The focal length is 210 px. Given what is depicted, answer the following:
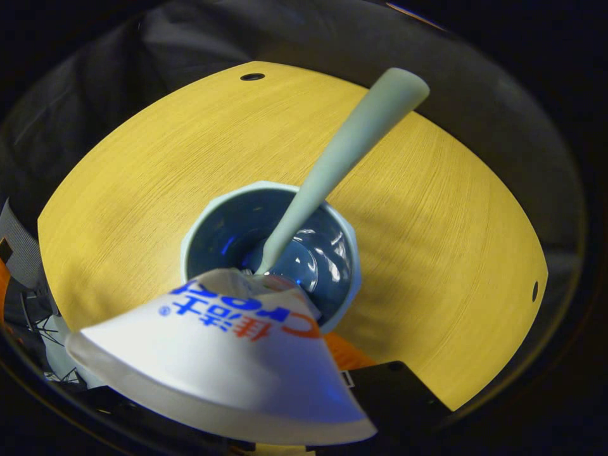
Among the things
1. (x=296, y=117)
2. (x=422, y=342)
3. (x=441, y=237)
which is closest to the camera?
(x=422, y=342)

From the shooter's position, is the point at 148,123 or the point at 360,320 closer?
the point at 360,320

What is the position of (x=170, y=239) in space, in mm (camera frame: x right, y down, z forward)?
(-190, 17, 244)

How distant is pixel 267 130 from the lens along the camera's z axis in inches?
13.02

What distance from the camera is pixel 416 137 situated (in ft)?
1.210

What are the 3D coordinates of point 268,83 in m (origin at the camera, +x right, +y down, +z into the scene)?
(-0.077, -0.444, 0.408)

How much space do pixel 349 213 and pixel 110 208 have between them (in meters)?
0.423

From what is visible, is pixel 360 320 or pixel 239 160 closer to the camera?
pixel 360 320

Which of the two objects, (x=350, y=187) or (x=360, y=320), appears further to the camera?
(x=350, y=187)

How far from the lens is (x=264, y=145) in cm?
31.6

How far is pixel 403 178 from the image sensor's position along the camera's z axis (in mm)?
319

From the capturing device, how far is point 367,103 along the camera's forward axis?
0.148 ft

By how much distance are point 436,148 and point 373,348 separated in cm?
47.0

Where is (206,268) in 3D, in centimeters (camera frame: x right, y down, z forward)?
(-5.2, 2.5, 9.7)

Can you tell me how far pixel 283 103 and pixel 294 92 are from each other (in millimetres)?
69

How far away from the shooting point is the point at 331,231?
98mm

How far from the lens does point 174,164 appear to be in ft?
0.943

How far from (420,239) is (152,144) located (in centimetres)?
53.9

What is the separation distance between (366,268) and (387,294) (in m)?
0.053

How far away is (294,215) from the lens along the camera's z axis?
3.39 inches

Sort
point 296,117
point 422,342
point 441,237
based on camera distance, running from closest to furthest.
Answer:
point 422,342, point 441,237, point 296,117

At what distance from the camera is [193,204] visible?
0.265 m

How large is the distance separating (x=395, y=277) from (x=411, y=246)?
0.200 feet
